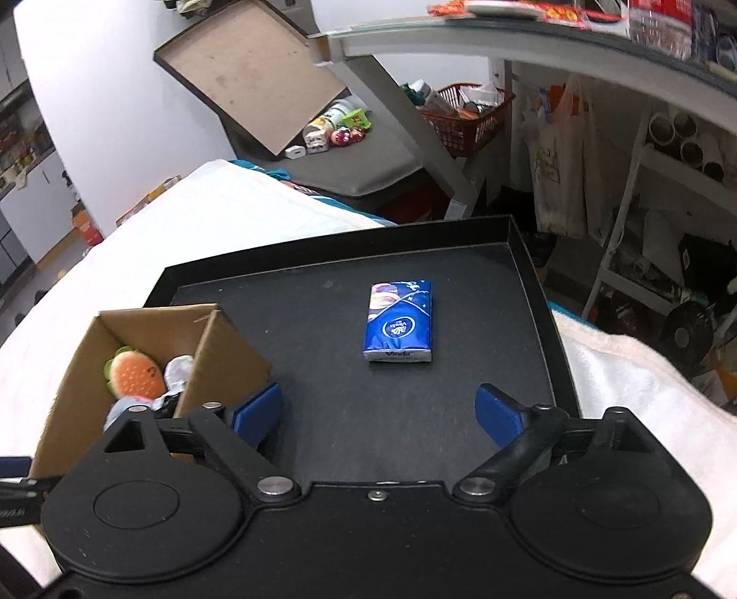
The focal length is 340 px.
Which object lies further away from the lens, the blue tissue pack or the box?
I think the blue tissue pack.
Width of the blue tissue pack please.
Something like 2.0 inches.
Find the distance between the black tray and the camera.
About 12.0 inches from the camera.
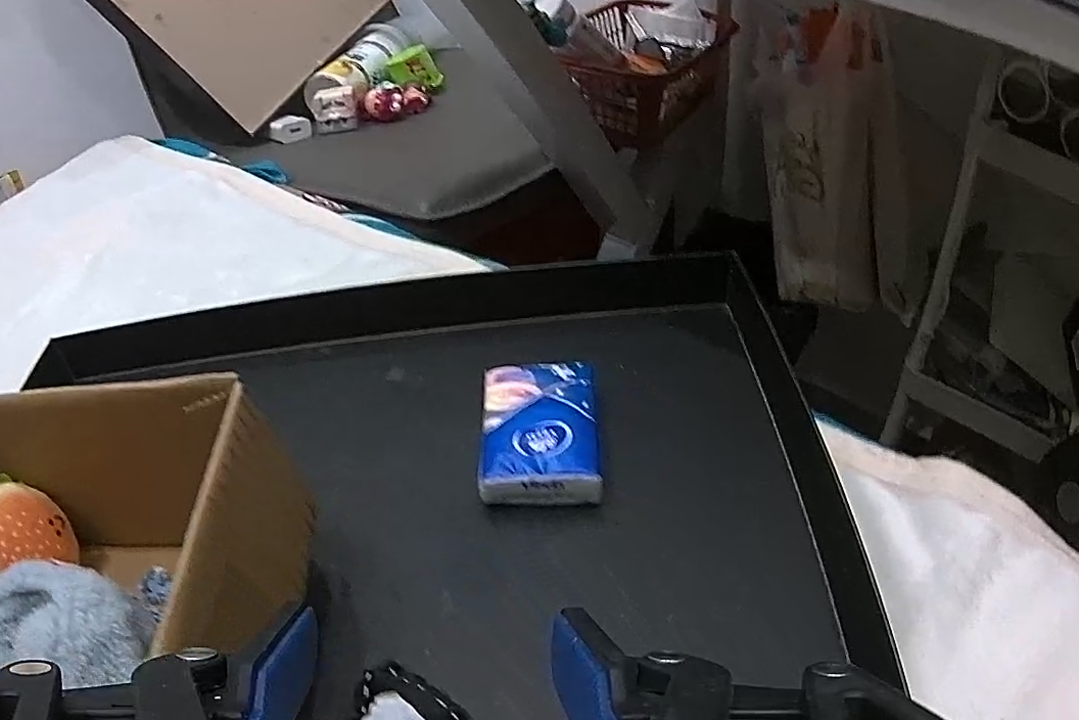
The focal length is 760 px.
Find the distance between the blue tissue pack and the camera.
About 12.6 inches from the camera.
